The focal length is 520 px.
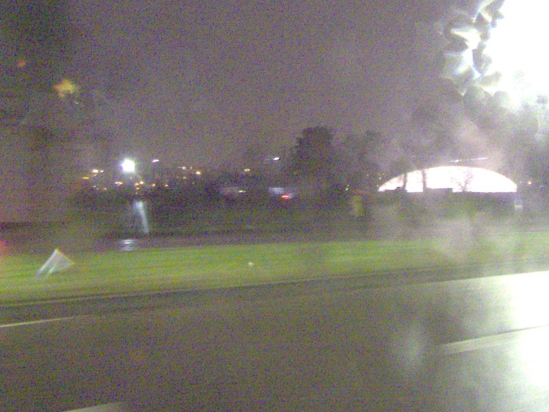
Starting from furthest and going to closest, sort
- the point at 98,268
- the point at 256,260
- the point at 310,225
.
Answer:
the point at 310,225
the point at 256,260
the point at 98,268

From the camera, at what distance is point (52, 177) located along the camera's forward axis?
88.3 feet

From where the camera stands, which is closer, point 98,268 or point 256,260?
point 98,268

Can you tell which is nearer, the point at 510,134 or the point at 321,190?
the point at 510,134

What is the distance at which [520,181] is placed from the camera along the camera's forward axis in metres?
29.4

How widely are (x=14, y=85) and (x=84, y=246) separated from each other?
63.1 ft

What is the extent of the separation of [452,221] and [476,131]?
559 cm

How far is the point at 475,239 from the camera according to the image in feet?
39.6

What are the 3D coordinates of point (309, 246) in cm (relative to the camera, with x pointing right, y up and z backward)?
(76, -82, -1092)

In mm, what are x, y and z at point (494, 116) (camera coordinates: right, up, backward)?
(11755, 4587, -26090)

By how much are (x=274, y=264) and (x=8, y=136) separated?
71.5 feet

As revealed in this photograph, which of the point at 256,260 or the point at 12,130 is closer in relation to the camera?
the point at 256,260

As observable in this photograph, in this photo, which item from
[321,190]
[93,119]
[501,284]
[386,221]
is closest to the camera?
[501,284]

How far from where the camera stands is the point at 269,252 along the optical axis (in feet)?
33.4

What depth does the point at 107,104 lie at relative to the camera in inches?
821

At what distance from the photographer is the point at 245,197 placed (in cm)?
5721

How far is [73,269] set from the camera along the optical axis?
8509 millimetres

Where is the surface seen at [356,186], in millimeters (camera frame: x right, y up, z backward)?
(5230, 1182, -32166)

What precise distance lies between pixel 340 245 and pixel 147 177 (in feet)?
80.3

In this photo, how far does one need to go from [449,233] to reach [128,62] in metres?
14.2

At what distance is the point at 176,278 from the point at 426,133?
24.1 metres

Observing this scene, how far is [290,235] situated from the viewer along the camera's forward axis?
11.5 meters

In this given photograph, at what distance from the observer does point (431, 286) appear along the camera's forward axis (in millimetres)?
7713
